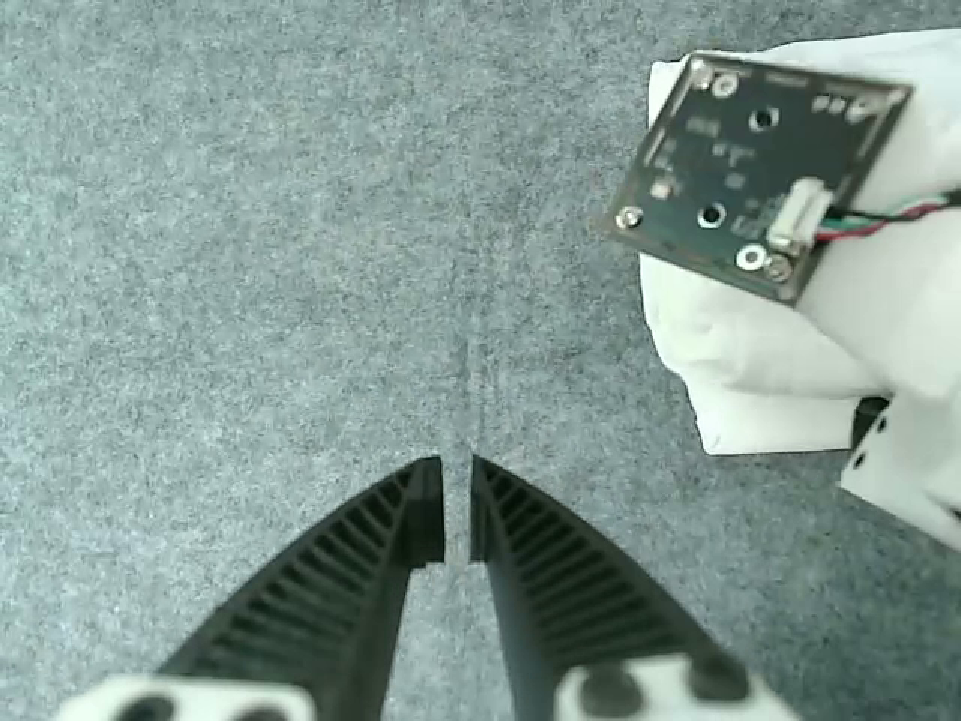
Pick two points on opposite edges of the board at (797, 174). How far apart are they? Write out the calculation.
Actual span ≈ 4.4 cm
Opposite edges: (754, 293), (835, 74)
Span in the image = sqrt((835 - 754)^2 + (293 - 74)^2) = 233 px
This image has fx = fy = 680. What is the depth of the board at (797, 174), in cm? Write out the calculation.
Distance from the camera = focal length * actual span / span in the image = 680 * 4.4 / 233 = 12.8 cm
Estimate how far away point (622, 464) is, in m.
0.258
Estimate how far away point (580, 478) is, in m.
0.260
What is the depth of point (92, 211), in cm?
30.3
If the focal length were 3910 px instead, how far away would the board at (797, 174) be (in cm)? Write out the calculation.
Distance from the camera = focal length * actual span / span in the image = 3910 * 4.4 / 233 = 73.8 cm
